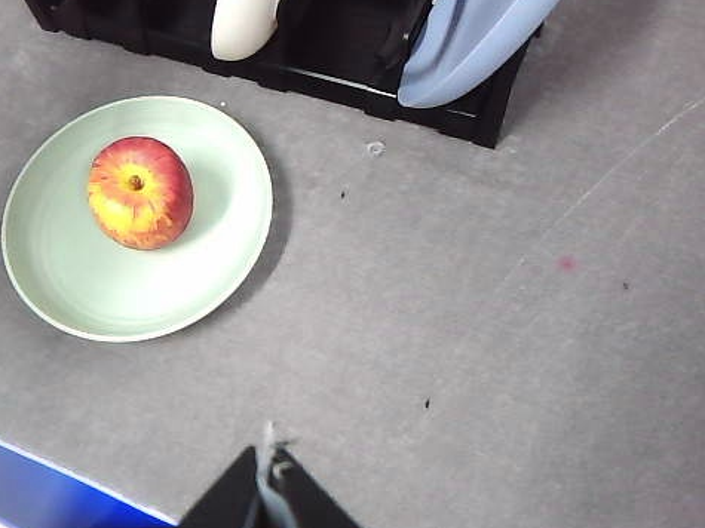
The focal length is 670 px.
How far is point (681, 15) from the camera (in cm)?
49.5
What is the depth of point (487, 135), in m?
0.47
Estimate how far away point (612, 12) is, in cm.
50.4
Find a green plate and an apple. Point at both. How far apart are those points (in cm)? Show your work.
Green plate: pixel (104, 291), depth ≈ 47.8 cm
Apple: pixel (138, 184), depth ≈ 44.7 cm
Difference in the image plane ≈ 7.6 cm
Depth difference = 47.8 − 44.7 = 3.1 cm
Total distance = √(difference in the image plane² + depth difference²) = √(7.6² + 3.1²) = 8.2 cm
